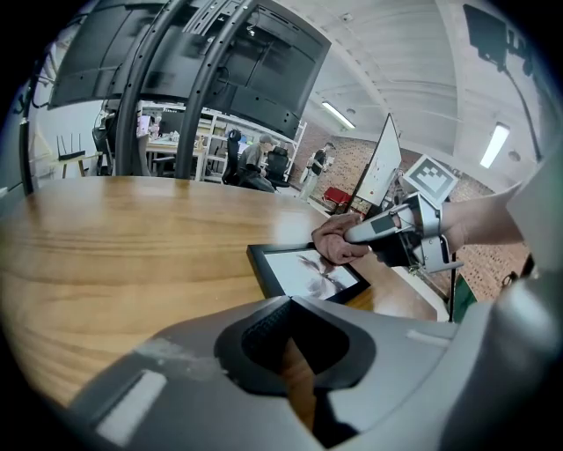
point (205, 131) camera range: 2.07 meters
range to point (249, 134): 2.68 meters
camera proximity point (167, 168) vs the cloth seen at (336, 247): the cloth seen at (336, 247)
distance the cloth seen at (336, 247) to point (205, 131): 3.19 meters
point (265, 311) range from camera: 0.08 meters
spatial distance point (297, 256) to point (249, 134): 3.49 meters
